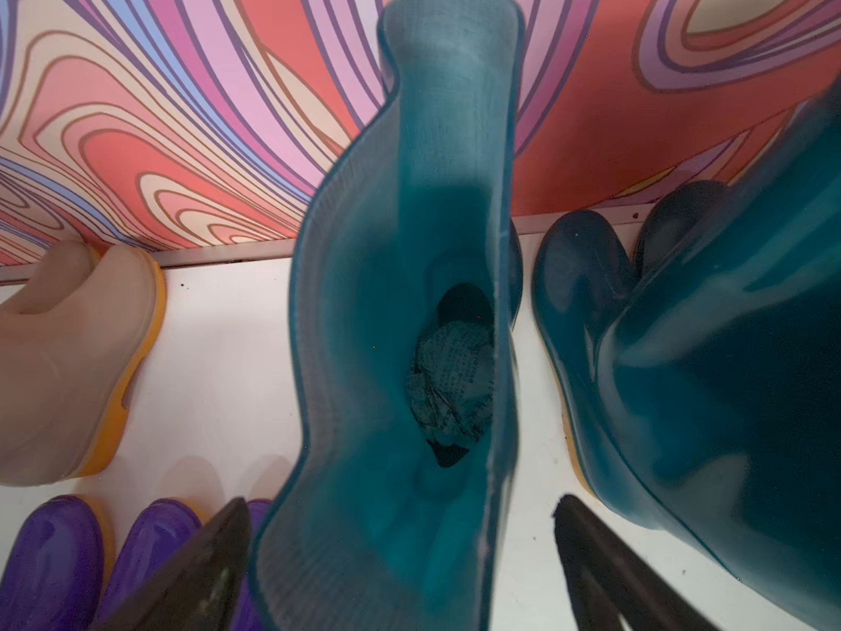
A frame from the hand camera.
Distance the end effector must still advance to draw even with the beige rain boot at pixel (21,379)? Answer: Moving straight along its axis, the tool tip reaches the level of the beige rain boot at pixel (21,379) after 7.0 inches.
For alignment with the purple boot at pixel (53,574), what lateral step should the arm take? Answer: The lateral move that lines the hand up with the purple boot at pixel (53,574) is 12.0 inches to the left.
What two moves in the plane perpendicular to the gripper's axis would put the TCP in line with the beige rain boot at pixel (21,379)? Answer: The alignment correction needed for the beige rain boot at pixel (21,379) in the gripper frame is 12.9 inches to the left and 3.6 inches down.
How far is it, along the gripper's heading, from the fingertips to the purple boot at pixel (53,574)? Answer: Projected onto the approach axis, the distance from the fingertips to the purple boot at pixel (53,574) comes to 4.5 inches.
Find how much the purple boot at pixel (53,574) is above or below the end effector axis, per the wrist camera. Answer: The up/down move of the end effector in its own frame that lines it up with the purple boot at pixel (53,574) is 9.2 inches down.
